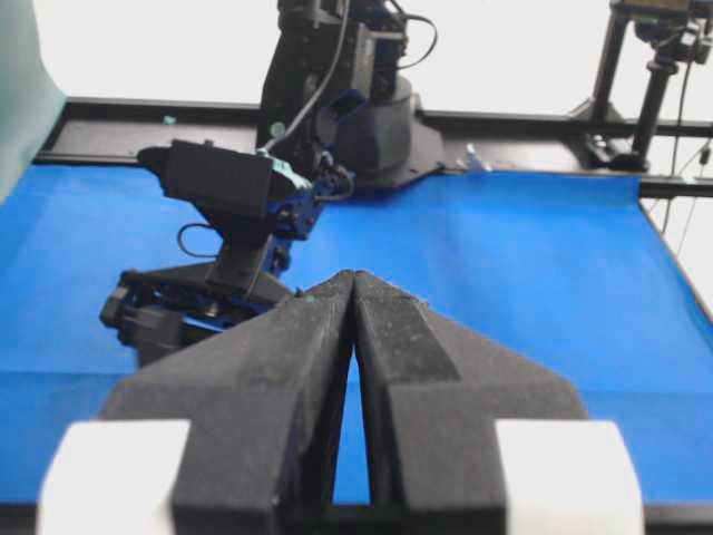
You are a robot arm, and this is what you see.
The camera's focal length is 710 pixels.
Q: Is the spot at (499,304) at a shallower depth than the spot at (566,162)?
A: yes
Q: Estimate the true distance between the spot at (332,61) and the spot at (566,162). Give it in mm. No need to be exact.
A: 435 millimetres
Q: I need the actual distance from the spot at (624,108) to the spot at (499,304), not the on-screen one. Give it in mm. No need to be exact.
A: 477 millimetres
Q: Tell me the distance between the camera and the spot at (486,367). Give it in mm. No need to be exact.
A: 68 millimetres
